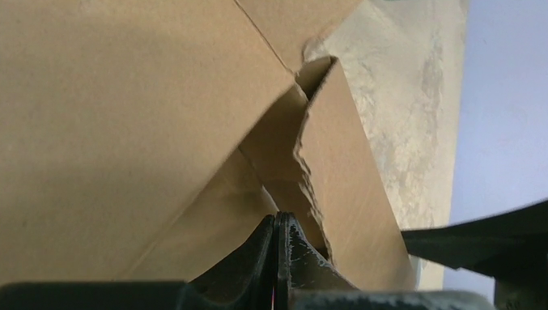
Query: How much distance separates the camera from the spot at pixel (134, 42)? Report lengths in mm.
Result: It's about 86 millimetres away.
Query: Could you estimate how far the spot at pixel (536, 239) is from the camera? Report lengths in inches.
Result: Roughly 6.3 inches from the viewpoint.
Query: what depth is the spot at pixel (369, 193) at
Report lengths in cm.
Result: Roughly 17.1 centimetres.
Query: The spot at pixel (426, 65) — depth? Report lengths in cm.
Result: I'd say 39.9 centimetres.
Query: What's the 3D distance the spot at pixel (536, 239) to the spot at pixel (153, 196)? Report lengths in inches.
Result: They're about 7.0 inches apart.
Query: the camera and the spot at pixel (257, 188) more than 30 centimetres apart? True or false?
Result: false
